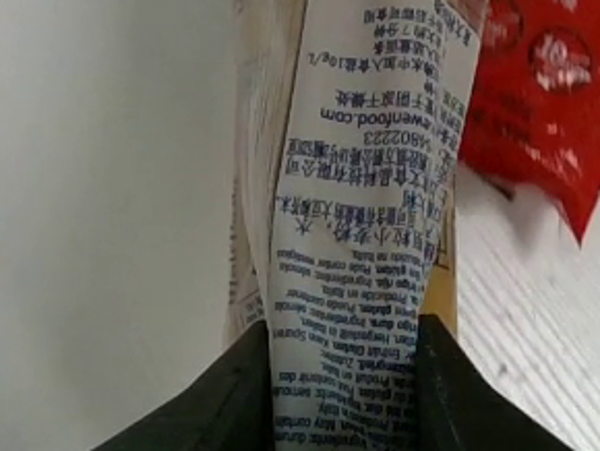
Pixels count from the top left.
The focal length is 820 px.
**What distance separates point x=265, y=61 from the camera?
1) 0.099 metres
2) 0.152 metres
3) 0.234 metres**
2

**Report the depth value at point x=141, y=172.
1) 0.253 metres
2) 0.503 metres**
1

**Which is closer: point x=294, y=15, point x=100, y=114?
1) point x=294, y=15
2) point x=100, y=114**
1

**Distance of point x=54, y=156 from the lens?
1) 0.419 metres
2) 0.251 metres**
2

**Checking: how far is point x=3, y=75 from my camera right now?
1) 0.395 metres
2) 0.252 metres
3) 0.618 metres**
2

